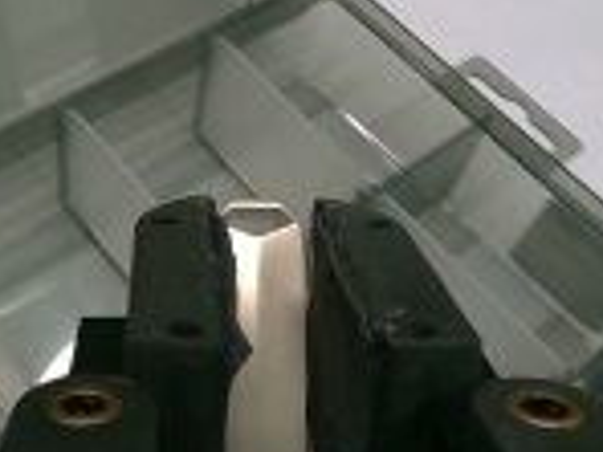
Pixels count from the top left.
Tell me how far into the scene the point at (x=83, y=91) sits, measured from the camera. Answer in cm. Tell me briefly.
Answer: The point at (x=83, y=91) lies at roughly 22.2 centimeters from the camera.
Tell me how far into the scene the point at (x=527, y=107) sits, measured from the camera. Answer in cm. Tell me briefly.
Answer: The point at (x=527, y=107) lies at roughly 26.0 centimeters from the camera.
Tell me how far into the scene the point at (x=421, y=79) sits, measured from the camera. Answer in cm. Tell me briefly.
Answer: The point at (x=421, y=79) lies at roughly 25.8 centimeters from the camera.
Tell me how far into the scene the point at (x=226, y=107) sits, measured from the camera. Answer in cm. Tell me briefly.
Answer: The point at (x=226, y=107) lies at roughly 25.3 centimeters from the camera.
